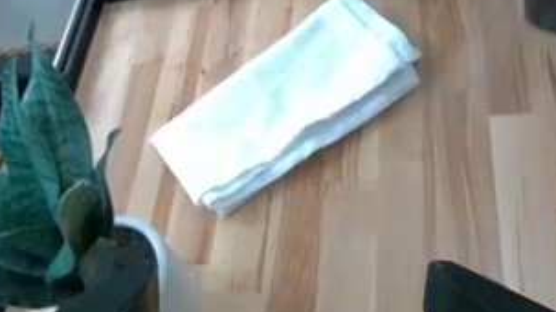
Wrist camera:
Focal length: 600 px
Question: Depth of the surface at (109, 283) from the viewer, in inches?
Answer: 4

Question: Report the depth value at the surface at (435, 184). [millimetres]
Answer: 473

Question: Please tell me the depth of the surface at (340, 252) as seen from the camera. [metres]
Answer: 0.46

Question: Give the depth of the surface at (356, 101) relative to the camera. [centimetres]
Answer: 52

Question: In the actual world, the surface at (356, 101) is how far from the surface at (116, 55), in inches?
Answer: 11

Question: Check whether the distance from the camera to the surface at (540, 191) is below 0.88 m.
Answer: yes

